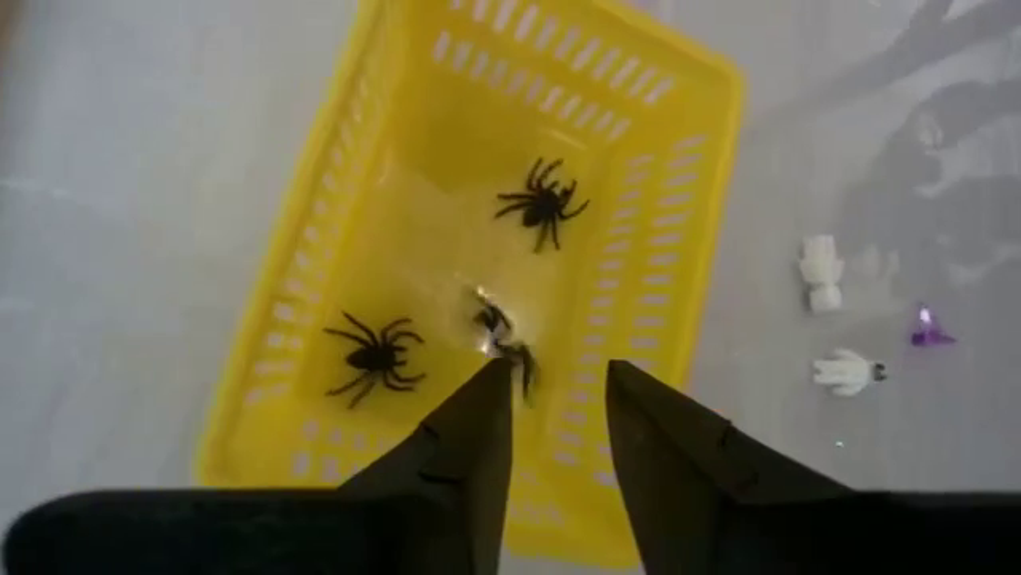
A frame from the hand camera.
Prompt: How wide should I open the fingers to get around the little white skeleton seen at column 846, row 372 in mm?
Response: roughly 20 mm

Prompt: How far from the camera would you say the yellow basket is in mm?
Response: roughly 185 mm

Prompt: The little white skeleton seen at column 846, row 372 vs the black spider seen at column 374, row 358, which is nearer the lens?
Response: the black spider

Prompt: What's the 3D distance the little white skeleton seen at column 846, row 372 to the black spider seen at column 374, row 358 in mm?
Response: roughly 205 mm

